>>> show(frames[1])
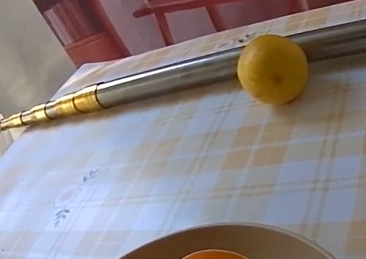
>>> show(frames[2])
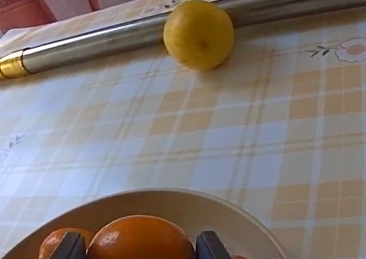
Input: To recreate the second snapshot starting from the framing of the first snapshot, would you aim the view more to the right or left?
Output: right
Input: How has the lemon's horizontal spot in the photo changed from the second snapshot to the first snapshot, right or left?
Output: right
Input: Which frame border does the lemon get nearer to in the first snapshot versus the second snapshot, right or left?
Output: right
